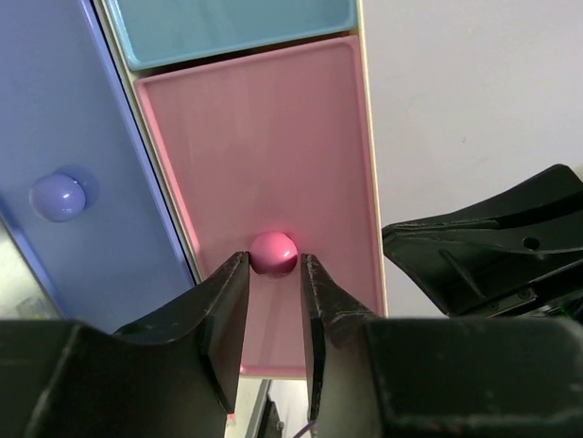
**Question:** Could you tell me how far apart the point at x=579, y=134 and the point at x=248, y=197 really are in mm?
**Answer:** 508 mm.

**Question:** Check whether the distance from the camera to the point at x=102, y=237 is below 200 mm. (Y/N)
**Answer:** Y.

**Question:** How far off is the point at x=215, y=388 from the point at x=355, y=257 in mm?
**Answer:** 78 mm.

